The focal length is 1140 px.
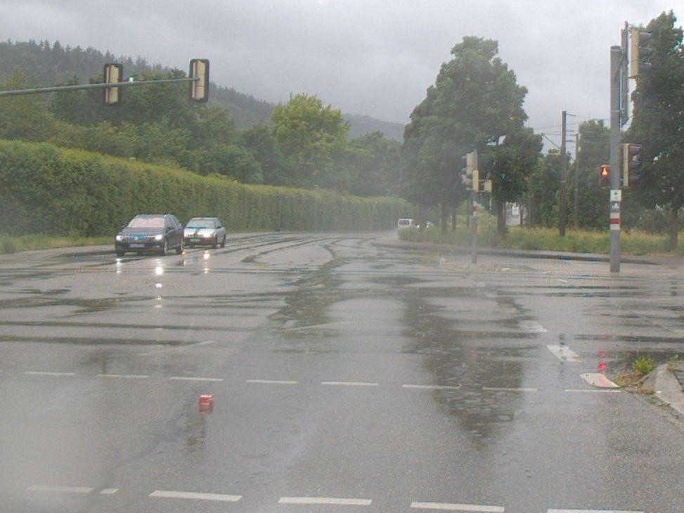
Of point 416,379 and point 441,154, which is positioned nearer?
point 416,379

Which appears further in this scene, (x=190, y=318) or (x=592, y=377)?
(x=190, y=318)

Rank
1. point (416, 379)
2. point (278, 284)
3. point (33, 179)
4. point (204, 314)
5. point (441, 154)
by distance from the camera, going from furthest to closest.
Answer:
point (441, 154) → point (33, 179) → point (278, 284) → point (204, 314) → point (416, 379)

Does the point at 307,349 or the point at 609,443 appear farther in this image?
the point at 307,349

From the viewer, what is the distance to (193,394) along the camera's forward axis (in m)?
9.44

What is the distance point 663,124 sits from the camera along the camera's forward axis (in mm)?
44460

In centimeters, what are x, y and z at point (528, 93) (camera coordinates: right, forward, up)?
(900, 5404, 750)

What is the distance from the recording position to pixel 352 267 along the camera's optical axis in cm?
3101

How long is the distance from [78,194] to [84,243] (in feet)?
19.4

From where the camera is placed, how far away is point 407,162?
6442 centimetres

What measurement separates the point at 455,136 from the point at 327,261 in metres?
18.6

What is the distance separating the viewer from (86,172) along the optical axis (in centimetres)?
5301

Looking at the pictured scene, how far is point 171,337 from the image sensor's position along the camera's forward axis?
551 inches

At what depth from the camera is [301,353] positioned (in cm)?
1212

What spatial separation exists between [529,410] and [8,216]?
43.4 m

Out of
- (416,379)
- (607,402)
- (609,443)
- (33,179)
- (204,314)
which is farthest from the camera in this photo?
(33,179)

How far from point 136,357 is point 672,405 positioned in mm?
5522

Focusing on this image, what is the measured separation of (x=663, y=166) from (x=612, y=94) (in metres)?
14.6

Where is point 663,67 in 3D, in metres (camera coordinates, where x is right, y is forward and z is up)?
(12.62, 43.77, 7.09)

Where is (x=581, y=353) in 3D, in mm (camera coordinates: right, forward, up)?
(2582, 12184, -999)

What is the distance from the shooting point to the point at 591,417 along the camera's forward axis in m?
8.49

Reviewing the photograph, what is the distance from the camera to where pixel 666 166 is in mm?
44726

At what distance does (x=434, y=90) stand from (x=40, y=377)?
181 ft
